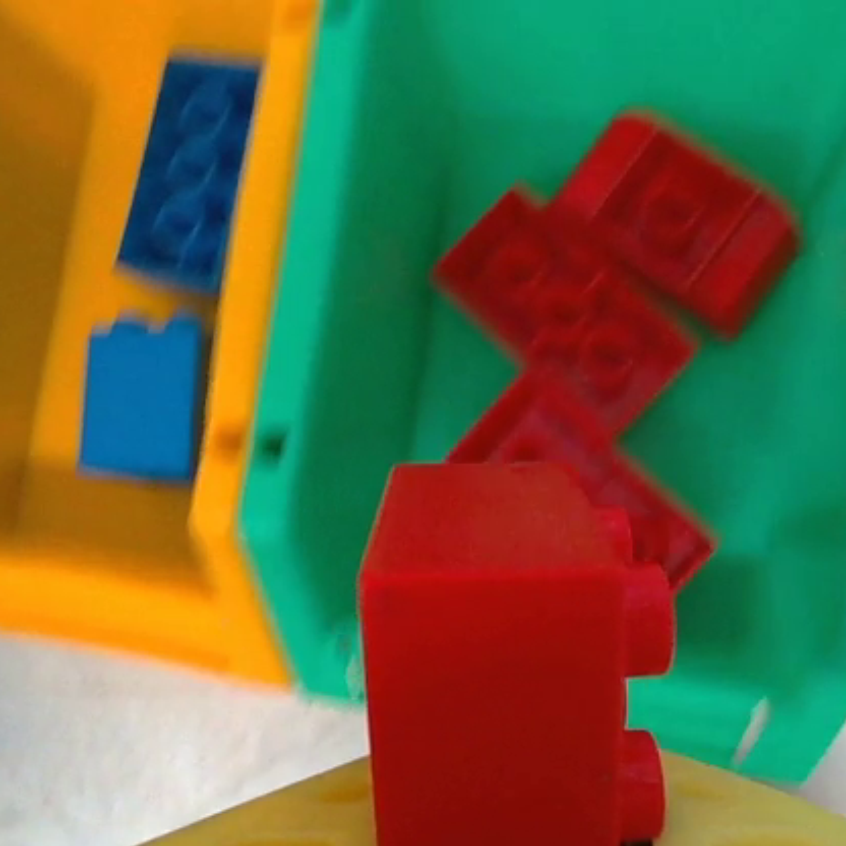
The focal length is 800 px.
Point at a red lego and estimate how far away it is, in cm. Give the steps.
Position in the image: (698, 228)
Edges: (591, 151), (773, 284)
Size in pixels = √((773 − 591)² + (284 − 151)²) = 225 px
Physical size ≈ 5.9 cm
Distance = focal length × physical size / size in pixels = 800 × 5.9 / 225 = 21.0 cm
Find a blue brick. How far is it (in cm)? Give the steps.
Position in the image: (186, 188)
Edges: (167, 281), (208, 61)
Size in pixels = √((208 − 167)² + (281 − 61)²) = 224 px
Physical size ≈ 6.3 cm
Distance = focal length × physical size / size in pixels = 800 × 6.3 / 224 = 22.5 cm
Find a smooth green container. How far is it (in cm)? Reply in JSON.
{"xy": [444, 102], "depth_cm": 21.3}
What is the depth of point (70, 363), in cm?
24.4
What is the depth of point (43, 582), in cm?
19.5
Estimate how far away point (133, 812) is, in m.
0.235
